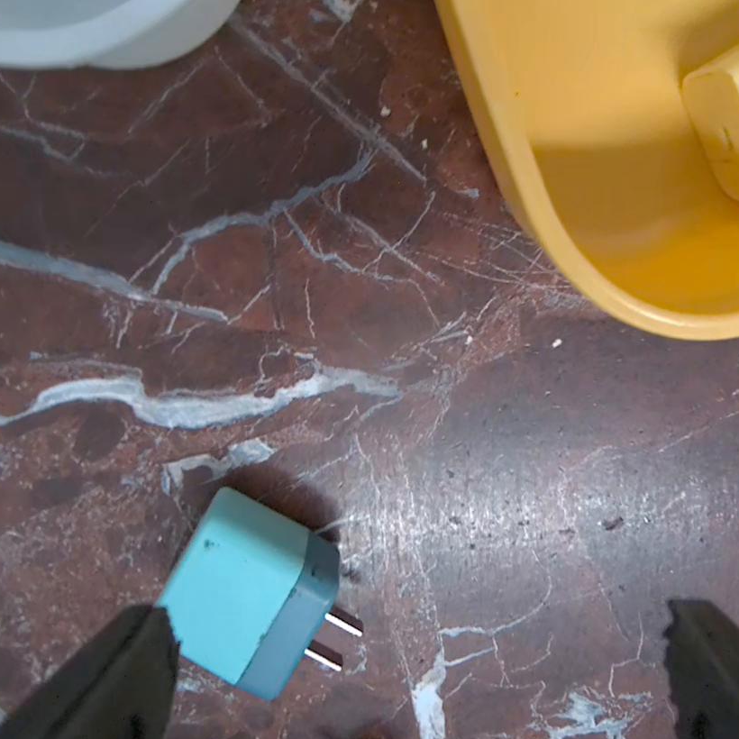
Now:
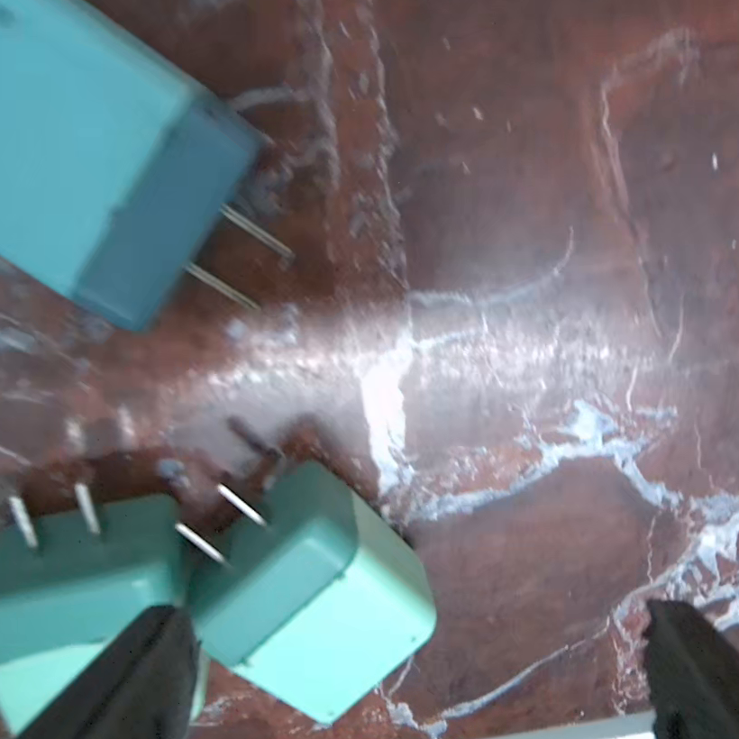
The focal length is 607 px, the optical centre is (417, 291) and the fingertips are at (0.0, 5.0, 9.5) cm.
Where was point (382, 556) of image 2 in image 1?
out of view
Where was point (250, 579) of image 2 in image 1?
out of view
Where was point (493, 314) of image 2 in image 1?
[500, 638]
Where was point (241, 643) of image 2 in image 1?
out of view
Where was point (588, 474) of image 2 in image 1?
out of view
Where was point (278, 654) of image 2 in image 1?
out of view
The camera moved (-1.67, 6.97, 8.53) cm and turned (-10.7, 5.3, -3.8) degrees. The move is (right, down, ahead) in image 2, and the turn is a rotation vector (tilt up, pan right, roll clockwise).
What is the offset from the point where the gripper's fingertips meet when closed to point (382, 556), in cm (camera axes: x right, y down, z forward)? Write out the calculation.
Match in image 1: out of view, so can't triangulate
Estimated depth ≈ 14.3 cm
Right of the camera ≈ -0.8 cm
Down from the camera ≈ 5.8 cm
From the fingertips = (right, down, depth) − fingertips = (-0.8, 5.8, 14.3) − (0.0, 5.0, 9.5) = (-0.8, 0.8, 4.8) cm
Between the fingers? no
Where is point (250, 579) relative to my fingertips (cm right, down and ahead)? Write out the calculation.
Match in image 1: out of view, so can't triangulate
Estimated depth ≈ 13.1 cm
Right of the camera ≈ -3.6 cm
Down from the camera ≈ 5.8 cm
From the fingertips = (right, down, depth) − fingertips = (-3.6, 5.8, 13.1) − (0.0, 5.0, 9.5) = (-3.6, 0.8, 3.6) cm
Between the fingers? no
